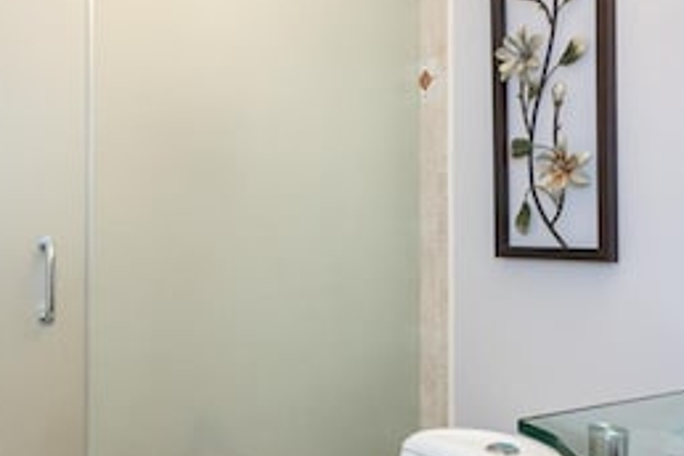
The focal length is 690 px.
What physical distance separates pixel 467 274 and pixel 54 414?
1.06 metres

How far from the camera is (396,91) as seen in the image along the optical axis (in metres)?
1.94

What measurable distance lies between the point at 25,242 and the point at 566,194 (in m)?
1.15

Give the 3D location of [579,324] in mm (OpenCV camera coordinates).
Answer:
(481, 207, 1542)

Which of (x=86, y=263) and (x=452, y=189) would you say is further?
(x=452, y=189)

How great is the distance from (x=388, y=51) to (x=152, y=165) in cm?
75

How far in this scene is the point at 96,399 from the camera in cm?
148

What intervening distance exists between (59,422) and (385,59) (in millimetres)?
1248

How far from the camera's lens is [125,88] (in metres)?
1.53

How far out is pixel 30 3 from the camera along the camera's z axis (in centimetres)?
141

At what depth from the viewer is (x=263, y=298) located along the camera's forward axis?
1730mm

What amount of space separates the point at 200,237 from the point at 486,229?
70cm

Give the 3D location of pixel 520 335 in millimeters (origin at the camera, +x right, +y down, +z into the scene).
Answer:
(396, 252, 1674)

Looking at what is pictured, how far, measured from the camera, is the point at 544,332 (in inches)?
63.8

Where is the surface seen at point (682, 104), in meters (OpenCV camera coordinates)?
(0.60, -0.22, 1.36)

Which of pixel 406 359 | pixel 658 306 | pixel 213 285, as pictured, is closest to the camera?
pixel 658 306

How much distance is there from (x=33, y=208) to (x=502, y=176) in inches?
42.0

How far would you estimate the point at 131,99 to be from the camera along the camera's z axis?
1534 mm

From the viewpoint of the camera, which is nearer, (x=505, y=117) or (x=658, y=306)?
(x=658, y=306)

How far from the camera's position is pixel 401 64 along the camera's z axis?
1951 millimetres

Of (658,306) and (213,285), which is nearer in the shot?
(658,306)

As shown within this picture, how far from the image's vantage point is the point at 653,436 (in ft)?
3.40

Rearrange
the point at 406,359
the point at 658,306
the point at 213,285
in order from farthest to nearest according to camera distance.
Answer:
1. the point at 406,359
2. the point at 213,285
3. the point at 658,306
